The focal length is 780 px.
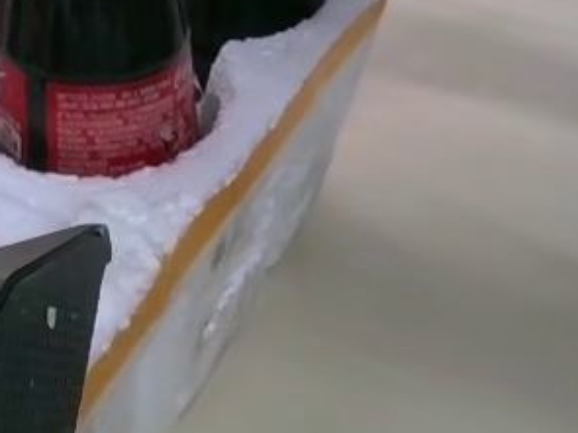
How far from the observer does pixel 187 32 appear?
188mm

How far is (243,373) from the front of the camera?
25.7 cm

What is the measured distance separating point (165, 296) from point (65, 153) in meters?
0.043

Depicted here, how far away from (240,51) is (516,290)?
0.485 feet

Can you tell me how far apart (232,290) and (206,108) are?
56mm

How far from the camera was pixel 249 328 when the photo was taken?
0.886ft

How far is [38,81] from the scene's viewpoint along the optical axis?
0.172m

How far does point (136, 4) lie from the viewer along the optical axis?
169 mm

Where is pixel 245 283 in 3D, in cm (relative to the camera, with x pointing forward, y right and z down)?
(25.0, -1.4, 2.1)

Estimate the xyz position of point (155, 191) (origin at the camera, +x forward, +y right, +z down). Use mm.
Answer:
(174, -30, -6)

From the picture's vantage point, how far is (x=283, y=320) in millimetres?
274

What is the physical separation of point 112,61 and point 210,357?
108mm

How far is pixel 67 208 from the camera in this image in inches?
6.49

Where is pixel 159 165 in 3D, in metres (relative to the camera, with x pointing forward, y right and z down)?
(0.182, -0.030, -0.012)

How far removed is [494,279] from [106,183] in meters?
0.178

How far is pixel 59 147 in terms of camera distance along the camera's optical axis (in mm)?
179

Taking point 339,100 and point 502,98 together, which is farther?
point 502,98

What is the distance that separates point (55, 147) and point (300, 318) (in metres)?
0.124

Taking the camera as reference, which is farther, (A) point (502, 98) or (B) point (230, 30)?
(A) point (502, 98)

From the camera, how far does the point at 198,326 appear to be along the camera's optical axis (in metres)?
0.213
